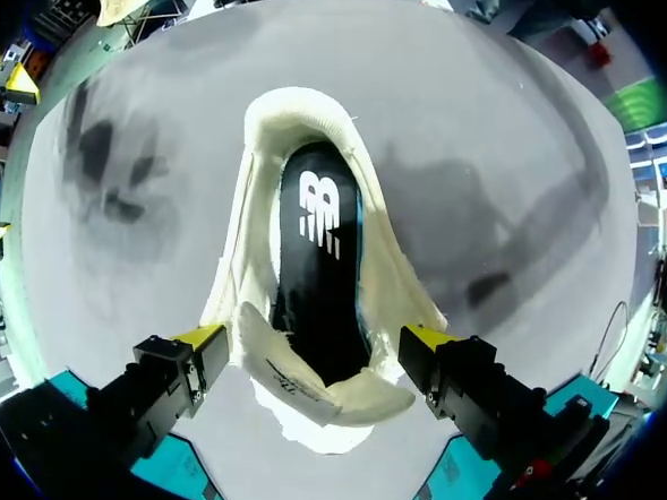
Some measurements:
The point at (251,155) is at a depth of 11.7 cm.
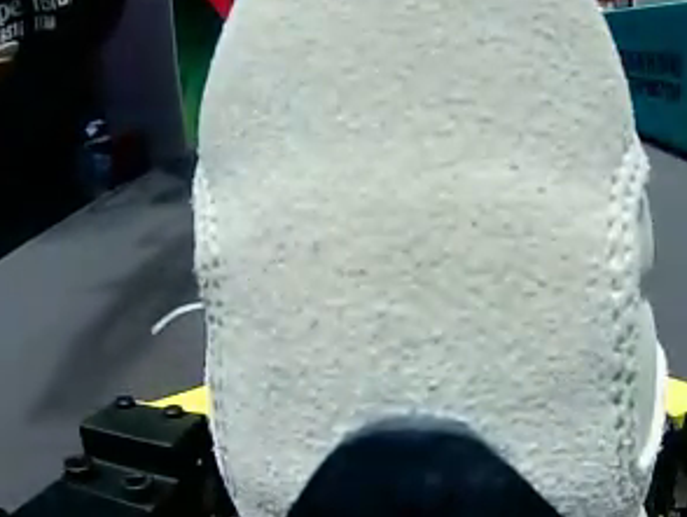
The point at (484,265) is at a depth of 5.5 cm.
